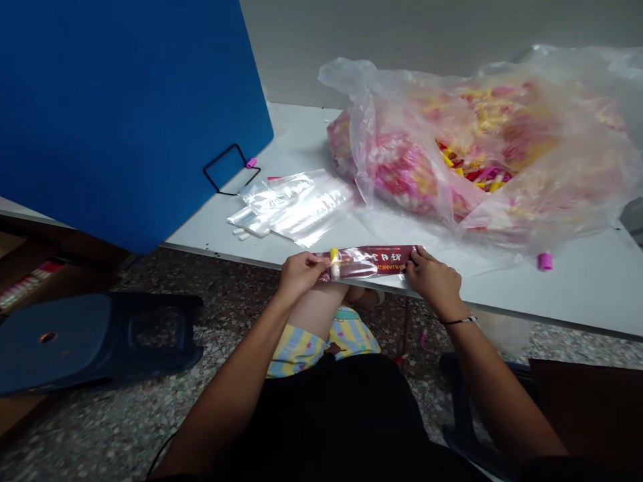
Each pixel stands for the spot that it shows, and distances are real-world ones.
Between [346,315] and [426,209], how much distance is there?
35.7 centimetres

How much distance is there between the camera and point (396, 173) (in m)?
0.436

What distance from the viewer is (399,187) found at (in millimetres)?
442

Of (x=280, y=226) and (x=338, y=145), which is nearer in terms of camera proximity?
(x=280, y=226)

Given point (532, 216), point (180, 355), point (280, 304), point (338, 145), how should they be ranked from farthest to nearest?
1. point (180, 355)
2. point (338, 145)
3. point (532, 216)
4. point (280, 304)

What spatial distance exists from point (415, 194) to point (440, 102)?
1.137ft

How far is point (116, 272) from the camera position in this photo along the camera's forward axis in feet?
3.661

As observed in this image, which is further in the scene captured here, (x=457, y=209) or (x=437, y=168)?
(x=457, y=209)

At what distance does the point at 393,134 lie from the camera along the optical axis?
44.8cm

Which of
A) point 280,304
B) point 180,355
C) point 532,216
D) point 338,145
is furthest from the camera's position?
point 180,355

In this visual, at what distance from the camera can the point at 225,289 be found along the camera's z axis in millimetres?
1042

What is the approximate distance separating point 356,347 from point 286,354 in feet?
0.416

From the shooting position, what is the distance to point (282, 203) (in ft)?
1.551

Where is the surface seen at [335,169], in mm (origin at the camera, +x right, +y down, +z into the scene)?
(40, -263, 580)

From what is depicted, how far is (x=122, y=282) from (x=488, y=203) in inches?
60.67

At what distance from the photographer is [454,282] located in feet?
1.097

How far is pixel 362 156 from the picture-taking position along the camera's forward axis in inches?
16.78

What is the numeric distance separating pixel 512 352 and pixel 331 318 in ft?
2.987

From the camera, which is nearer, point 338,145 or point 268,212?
point 268,212

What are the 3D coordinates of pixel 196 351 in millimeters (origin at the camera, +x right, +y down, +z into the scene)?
(-508, 593, 876)

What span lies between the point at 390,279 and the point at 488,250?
217 mm

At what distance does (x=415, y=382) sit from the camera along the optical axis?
2.674 ft

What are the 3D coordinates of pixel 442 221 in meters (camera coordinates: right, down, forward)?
(0.256, -0.055, 0.436)
